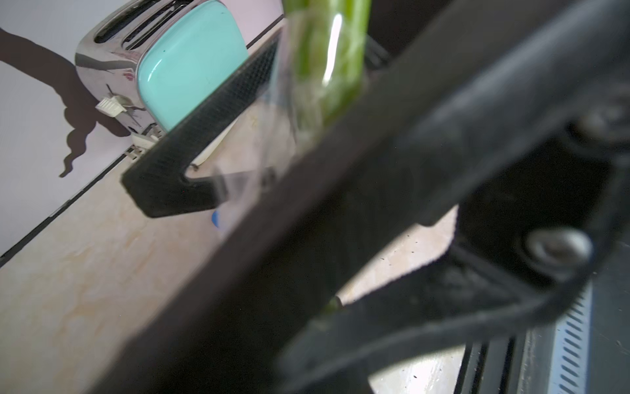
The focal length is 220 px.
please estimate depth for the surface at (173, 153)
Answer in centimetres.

The depth is 6.4 cm.

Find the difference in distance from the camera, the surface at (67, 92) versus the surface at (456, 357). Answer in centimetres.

Around 10.4 cm, I think.

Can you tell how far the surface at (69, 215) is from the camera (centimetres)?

42.3 cm, roughly.

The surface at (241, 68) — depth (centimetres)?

Its depth is about 6.8 cm.

